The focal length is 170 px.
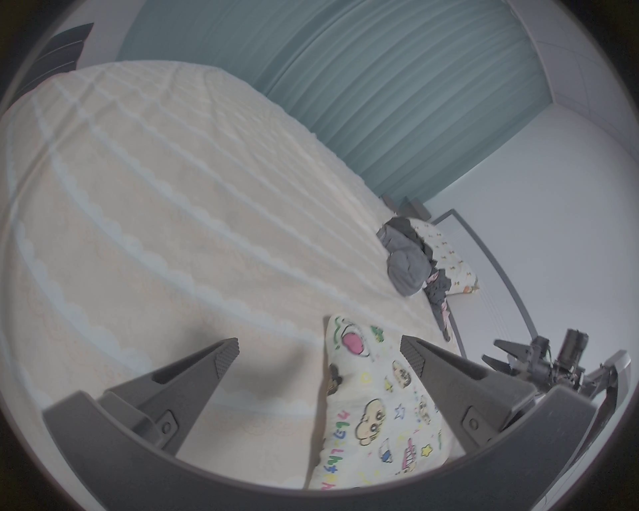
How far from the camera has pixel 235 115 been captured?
1.204 feet

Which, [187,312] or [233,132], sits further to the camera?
[233,132]

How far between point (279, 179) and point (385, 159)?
1.316m

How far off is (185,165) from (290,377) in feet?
0.955

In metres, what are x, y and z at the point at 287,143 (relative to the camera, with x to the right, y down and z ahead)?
(-0.102, -0.373, 0.504)

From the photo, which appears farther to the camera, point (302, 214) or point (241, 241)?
point (302, 214)

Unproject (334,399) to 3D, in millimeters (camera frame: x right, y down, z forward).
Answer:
(15, 139, 138)

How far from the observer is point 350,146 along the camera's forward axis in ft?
3.985

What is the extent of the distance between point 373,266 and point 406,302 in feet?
0.553

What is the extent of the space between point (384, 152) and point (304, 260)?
4.663ft

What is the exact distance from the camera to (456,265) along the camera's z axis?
91.4cm

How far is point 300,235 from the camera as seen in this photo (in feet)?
0.930

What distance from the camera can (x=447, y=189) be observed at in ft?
4.594

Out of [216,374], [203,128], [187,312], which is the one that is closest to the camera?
[216,374]

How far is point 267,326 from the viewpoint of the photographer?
16.3 cm

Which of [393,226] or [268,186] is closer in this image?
[268,186]

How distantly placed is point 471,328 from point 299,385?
3.792 ft

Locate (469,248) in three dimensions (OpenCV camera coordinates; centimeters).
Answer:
(109.8, -5.6, 100.9)

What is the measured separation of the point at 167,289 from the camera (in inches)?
4.46

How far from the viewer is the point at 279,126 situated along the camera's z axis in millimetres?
563

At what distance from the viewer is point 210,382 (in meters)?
0.066

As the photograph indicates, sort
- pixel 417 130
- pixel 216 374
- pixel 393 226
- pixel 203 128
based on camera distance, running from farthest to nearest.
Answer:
1. pixel 417 130
2. pixel 393 226
3. pixel 203 128
4. pixel 216 374

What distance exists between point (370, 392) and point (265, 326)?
124mm
